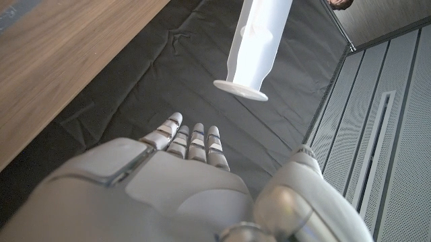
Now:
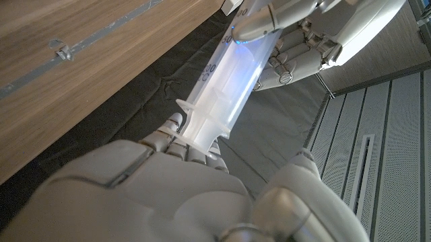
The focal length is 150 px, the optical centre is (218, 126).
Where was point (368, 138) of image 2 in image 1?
[388, 95]
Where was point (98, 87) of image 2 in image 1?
[105, 36]
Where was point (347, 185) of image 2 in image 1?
[362, 145]
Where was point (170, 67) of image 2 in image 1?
[177, 18]
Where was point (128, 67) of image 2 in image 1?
[133, 14]
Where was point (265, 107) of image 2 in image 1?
[280, 62]
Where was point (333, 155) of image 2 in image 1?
[347, 116]
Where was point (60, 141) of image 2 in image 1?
[76, 101]
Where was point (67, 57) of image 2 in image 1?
out of view
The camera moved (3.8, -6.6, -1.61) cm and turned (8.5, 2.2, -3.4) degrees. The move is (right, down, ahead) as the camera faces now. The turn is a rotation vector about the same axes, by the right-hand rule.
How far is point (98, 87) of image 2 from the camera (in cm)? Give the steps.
In image 1: (105, 36)
Lens distortion: small, but non-square pixels can throw off triangulation
Depth ≈ 38.5 cm
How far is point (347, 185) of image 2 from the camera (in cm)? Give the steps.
In image 1: (362, 145)
Lens distortion: small
Corrected for the turn = (362, 145) rotated by (-8.5, -2.2, 3.4) degrees = (354, 176)
Parallax in y = 176 − 185 = -9 px, too small to triangulate
Depth ≈ 127.5 cm
